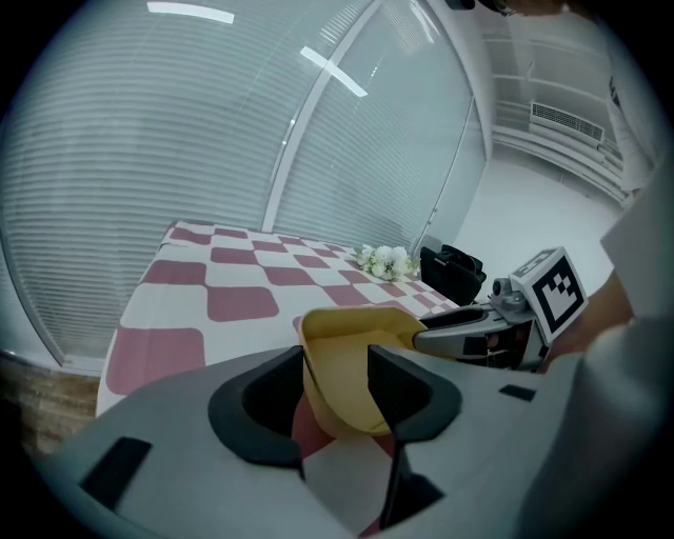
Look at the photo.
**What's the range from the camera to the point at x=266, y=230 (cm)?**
48.0 cm.

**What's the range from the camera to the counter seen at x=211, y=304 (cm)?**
15.4 cm.

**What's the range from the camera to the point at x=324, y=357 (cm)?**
13.3 cm.

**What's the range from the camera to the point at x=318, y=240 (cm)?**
63.4 cm.

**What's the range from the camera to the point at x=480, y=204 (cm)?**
156.6 cm.

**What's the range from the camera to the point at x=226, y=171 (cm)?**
34.3 cm.

